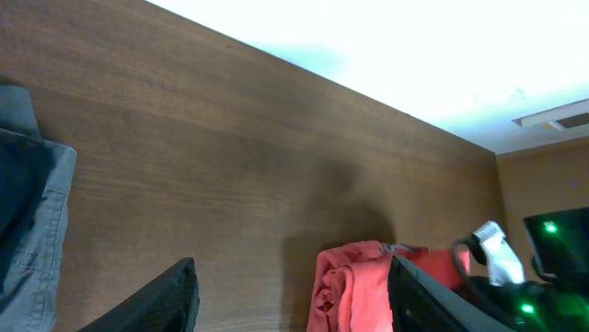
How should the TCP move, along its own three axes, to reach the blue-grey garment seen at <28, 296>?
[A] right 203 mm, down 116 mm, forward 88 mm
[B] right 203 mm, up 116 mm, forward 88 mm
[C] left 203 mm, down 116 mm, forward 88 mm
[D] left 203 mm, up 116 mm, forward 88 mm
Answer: [C] left 203 mm, down 116 mm, forward 88 mm
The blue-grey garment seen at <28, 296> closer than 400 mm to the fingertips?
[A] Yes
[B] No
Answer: [A] Yes
